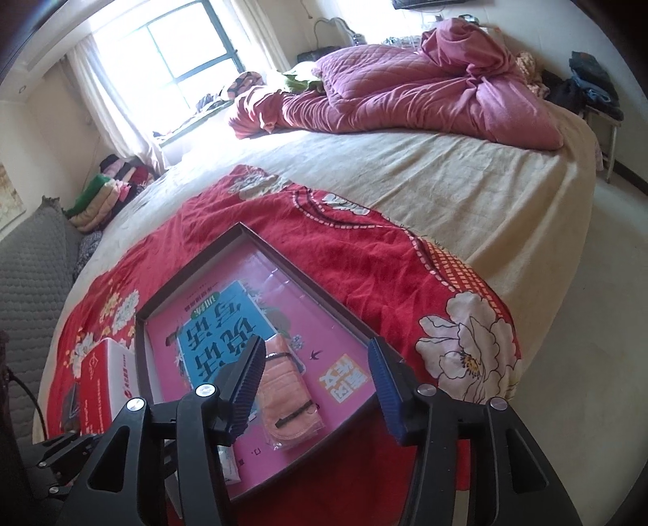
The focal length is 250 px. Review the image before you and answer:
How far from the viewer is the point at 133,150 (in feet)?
5.79

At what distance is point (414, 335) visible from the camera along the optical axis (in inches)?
7.17

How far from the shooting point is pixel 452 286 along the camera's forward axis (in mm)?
193

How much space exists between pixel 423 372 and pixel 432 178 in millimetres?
274

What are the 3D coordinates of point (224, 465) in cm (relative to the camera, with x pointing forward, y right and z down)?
(13.9, -7.1, 14.1)

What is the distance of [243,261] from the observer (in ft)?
1.08

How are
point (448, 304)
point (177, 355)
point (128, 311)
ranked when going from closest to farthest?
point (448, 304) → point (177, 355) → point (128, 311)

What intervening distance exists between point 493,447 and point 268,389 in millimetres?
165

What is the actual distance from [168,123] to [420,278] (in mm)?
3617

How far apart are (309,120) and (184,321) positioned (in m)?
0.66

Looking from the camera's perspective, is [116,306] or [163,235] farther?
[163,235]

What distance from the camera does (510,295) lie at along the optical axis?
0.579 ft

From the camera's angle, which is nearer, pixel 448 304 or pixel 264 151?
pixel 448 304

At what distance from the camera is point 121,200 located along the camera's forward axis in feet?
4.55

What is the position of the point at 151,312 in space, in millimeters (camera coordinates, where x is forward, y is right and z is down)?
(317, -256, 54)

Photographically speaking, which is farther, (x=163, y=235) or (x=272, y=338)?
(x=163, y=235)

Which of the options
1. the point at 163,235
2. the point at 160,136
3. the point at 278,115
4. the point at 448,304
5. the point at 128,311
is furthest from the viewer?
the point at 160,136

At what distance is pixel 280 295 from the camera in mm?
266

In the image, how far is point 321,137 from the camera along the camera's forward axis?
2.025 feet

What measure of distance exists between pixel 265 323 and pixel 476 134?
502 mm

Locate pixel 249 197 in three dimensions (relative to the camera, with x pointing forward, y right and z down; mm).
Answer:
(483, -144, -164)

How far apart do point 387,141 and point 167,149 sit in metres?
2.71

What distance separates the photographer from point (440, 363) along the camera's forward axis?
160mm
